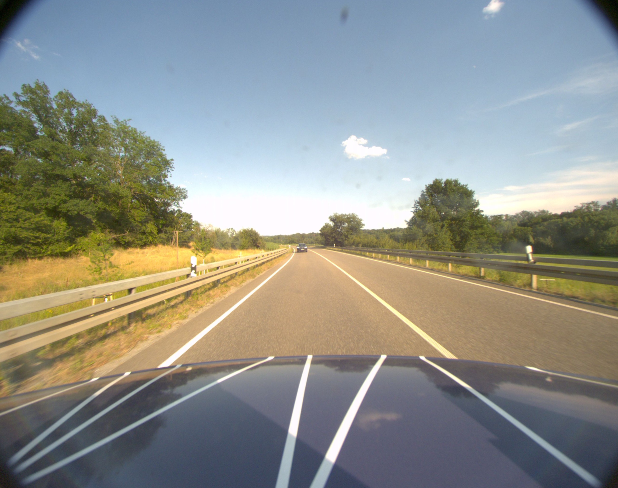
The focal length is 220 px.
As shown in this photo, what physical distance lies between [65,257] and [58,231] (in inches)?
122

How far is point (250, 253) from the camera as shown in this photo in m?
53.6

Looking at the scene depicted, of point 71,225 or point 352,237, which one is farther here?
point 352,237

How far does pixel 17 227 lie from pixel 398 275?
36292 millimetres

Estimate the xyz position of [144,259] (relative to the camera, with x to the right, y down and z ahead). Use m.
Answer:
(-22.35, 2.11, 29.62)

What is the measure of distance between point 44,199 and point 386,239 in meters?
39.5

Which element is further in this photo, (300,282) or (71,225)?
(71,225)

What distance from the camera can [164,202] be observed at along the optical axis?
49.0 m

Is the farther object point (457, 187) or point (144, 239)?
point (457, 187)

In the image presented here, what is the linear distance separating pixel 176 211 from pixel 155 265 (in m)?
26.5

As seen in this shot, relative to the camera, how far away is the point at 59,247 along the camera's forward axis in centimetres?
2456

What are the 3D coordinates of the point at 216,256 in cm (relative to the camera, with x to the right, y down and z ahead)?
(-1752, 235, 4120)

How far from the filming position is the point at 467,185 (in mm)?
49716

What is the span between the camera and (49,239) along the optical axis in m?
24.0

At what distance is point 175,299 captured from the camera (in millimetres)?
5057

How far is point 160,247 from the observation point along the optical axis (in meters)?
43.7

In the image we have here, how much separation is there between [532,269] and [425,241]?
3329 cm

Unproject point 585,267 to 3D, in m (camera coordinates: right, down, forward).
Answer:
(6.79, 0.58, 5.30)

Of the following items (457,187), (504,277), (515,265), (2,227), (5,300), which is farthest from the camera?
(457,187)

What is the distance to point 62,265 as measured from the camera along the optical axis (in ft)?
74.8

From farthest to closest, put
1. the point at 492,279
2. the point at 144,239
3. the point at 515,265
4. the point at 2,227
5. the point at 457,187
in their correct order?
the point at 457,187, the point at 144,239, the point at 2,227, the point at 492,279, the point at 515,265

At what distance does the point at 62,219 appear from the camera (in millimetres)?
27519

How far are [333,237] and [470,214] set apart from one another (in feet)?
97.8
